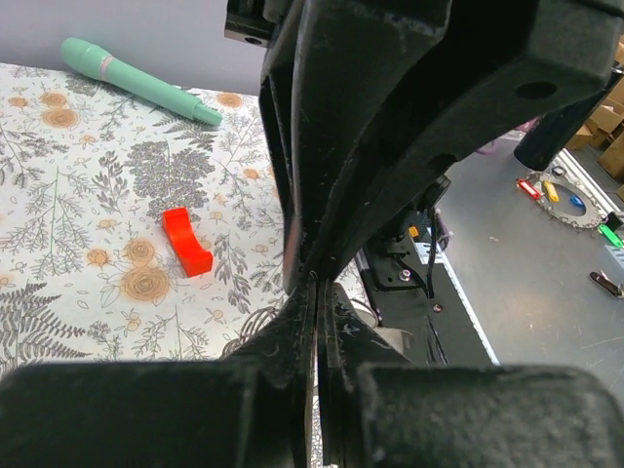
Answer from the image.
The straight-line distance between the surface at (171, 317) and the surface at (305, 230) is 31.4 cm.
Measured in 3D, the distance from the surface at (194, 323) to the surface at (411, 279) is 25.5 cm.
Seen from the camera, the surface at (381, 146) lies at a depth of 11.4 cm.
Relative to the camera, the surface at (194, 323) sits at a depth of 40.4 cm.
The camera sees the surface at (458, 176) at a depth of 69.7 cm.
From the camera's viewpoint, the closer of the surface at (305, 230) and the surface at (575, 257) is the surface at (305, 230).
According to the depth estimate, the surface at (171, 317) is 40.2 cm from the camera.
